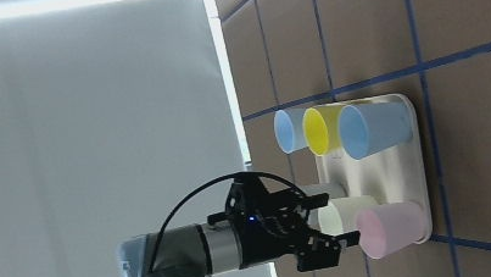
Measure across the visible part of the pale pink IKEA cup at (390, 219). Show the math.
Physical size ≈ 6.7 cm
Edges: (388, 203), (396, 250)
Apparent size = √((396 - 388)² + (250 - 203)²) = 48 px
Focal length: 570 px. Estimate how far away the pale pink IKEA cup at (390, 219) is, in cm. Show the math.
Depth = focal length · physical size / apparent size = 570 · 6.7 / 48 = 79.6 cm
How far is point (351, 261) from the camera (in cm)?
106.8
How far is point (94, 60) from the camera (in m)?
2.194
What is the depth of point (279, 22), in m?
1.097
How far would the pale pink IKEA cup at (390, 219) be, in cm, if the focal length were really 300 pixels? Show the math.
Depth = focal length · physical size / apparent size = 300 · 6.7 / 48 = 41.9 cm
